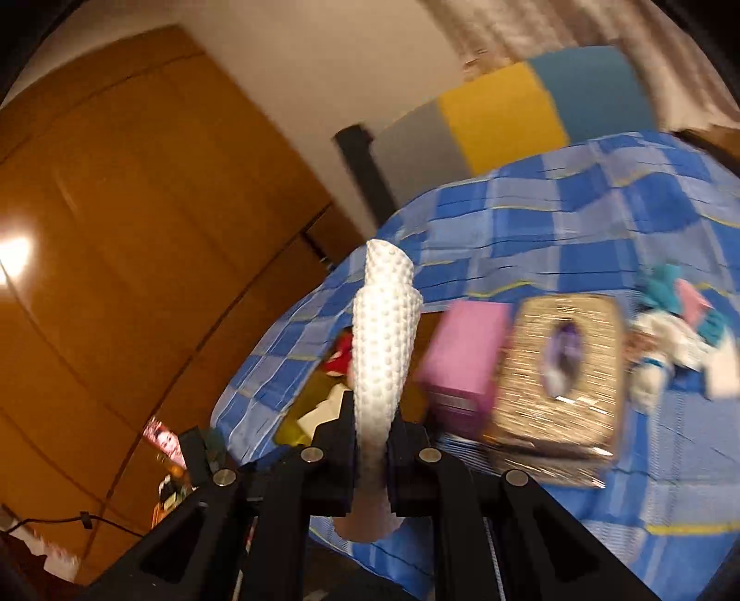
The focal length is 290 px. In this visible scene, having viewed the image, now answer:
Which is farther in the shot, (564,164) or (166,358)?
(166,358)

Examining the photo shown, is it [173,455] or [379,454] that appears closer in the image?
[379,454]

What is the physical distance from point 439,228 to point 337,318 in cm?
35.3

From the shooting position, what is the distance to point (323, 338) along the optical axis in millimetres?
716

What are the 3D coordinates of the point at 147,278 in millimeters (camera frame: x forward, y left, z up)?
(814, 812, 166)

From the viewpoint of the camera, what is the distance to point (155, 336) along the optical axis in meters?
0.826

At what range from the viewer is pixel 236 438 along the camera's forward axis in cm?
63.0

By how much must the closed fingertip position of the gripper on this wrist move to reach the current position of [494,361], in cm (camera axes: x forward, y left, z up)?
(9.2, -10.6, 0.4)

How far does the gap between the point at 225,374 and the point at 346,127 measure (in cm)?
119.6

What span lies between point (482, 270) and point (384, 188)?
2.850 feet

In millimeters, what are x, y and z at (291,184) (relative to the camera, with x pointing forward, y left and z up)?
(1344, 401, 733)

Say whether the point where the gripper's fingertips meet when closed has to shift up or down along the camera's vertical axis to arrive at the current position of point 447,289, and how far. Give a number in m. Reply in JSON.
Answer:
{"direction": "up", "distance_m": 0.102}

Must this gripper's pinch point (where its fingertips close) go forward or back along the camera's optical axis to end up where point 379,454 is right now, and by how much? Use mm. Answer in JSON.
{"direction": "back", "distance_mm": 38}

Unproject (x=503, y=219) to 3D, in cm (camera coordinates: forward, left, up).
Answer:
(57.4, -31.4, 24.0)

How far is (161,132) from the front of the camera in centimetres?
80.4

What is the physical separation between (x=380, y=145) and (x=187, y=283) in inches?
37.35

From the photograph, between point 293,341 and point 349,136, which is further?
point 349,136

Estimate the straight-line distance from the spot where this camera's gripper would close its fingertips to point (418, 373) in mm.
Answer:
120

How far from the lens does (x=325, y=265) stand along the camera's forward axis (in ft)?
4.802

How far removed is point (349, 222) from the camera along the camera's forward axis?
1625 mm

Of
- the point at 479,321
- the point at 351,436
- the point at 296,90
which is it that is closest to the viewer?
the point at 351,436

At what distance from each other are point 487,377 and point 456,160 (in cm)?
92.0

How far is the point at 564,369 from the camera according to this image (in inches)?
7.35

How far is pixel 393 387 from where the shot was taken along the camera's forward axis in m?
0.097

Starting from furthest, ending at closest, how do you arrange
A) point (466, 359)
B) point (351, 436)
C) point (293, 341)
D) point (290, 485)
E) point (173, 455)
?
point (293, 341) → point (173, 455) → point (466, 359) → point (351, 436) → point (290, 485)

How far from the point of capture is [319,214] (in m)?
1.466

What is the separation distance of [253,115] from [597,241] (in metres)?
1.659
